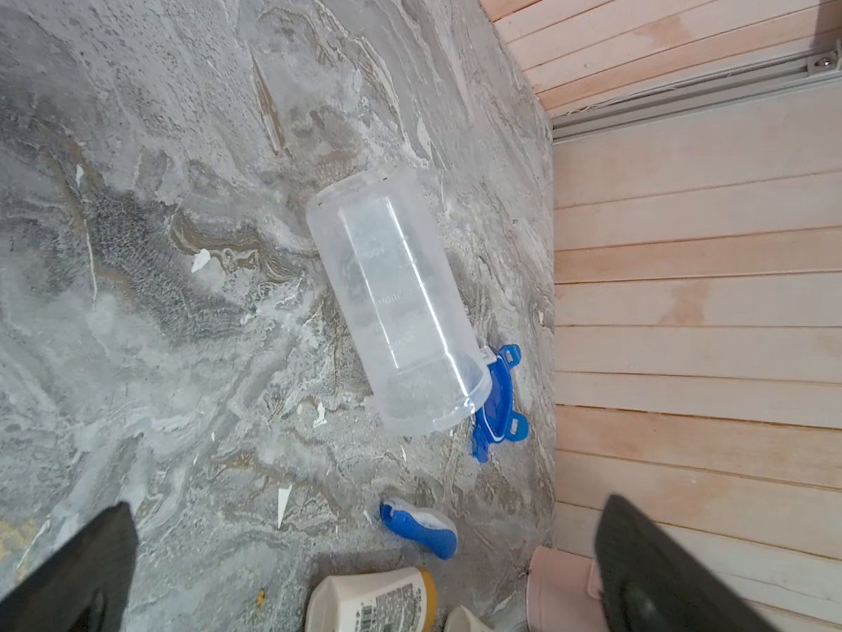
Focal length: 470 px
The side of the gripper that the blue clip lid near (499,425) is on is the right.
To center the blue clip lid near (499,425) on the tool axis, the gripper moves 142 mm right and 282 mm down.
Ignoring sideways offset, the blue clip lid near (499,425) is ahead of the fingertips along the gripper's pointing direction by 298 mm.
